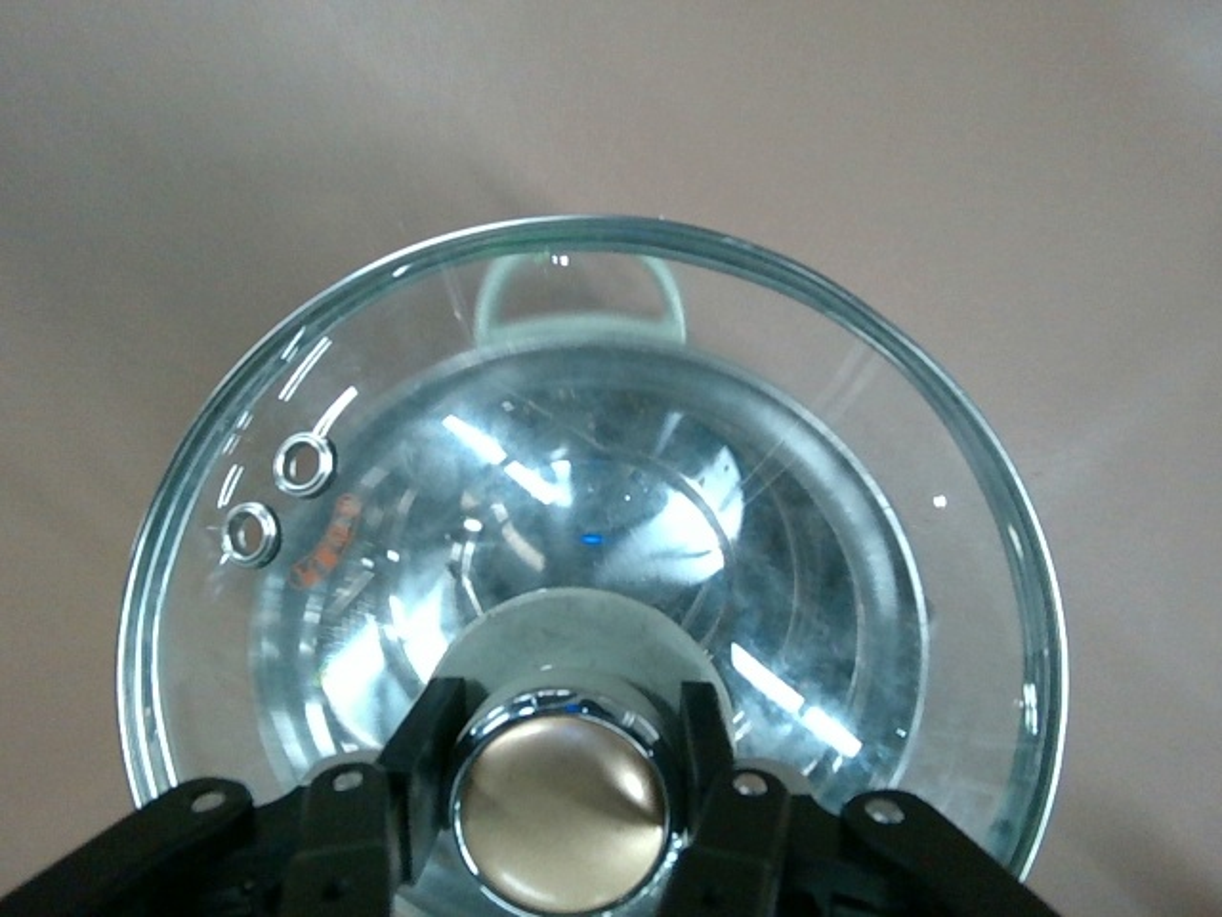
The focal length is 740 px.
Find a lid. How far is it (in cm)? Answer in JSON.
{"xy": [646, 411], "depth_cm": 18.6}
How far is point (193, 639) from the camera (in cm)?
18.7
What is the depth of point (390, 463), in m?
0.186
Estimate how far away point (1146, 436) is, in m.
0.381
